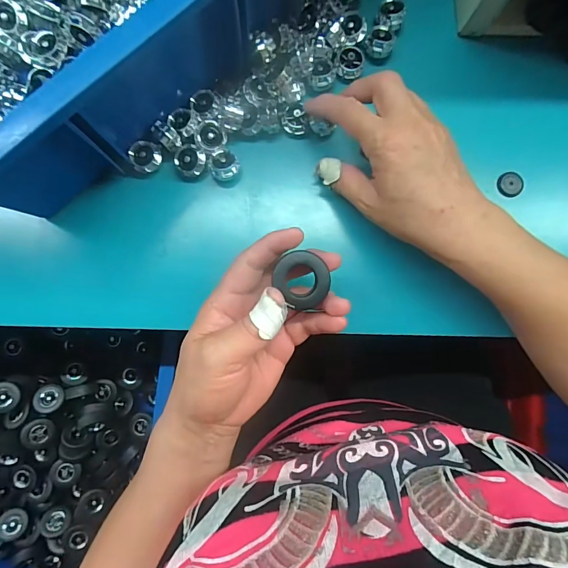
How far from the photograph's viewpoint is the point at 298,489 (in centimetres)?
22.3

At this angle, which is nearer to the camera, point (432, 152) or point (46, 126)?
point (46, 126)

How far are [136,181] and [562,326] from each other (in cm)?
33.1

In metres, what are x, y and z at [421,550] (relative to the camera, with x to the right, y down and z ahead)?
(0.064, 0.123, 0.173)

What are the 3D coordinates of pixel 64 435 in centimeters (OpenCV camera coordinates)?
(-27.8, 19.3, 47.3)

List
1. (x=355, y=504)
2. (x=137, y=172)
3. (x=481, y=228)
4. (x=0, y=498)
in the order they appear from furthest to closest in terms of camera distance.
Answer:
(x=0, y=498) → (x=137, y=172) → (x=481, y=228) → (x=355, y=504)

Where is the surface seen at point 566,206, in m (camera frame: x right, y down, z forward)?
(0.253, -0.070, 0.334)

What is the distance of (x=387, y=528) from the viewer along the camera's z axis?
18.9 cm

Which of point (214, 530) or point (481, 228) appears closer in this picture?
point (214, 530)

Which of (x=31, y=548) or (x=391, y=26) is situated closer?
(x=391, y=26)

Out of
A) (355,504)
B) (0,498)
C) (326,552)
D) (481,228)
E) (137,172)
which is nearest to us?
(326,552)

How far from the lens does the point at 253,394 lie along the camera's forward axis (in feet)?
0.843

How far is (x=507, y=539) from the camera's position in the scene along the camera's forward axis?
6.61 inches

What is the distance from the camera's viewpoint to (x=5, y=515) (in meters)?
0.482

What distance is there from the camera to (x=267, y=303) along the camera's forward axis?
225mm

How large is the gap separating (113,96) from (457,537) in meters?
0.346

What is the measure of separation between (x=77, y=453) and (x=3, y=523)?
13.0 cm

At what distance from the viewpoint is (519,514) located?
0.177 metres

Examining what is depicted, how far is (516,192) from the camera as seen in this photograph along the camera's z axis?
0.318 m

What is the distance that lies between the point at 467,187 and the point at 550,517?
0.186 metres

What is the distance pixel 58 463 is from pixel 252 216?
42.2 cm

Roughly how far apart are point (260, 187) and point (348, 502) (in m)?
0.236

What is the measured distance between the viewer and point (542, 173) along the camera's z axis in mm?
341
